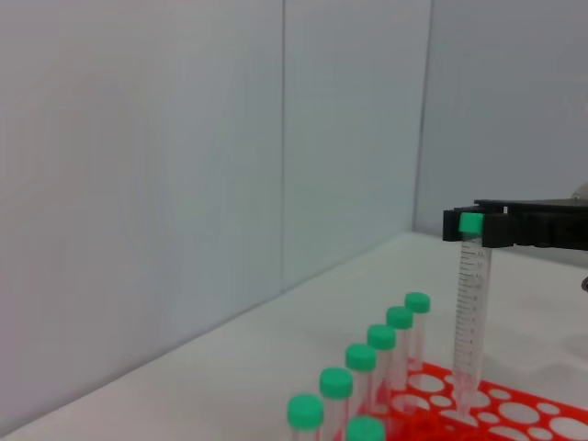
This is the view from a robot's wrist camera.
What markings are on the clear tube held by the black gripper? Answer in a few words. Short horizontal graduation lines
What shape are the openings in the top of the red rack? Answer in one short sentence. The openings are round.
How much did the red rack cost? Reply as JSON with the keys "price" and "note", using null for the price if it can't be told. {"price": null, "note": "The photo doesn't show what the red rack cost."}
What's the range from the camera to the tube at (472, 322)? 16.5 in
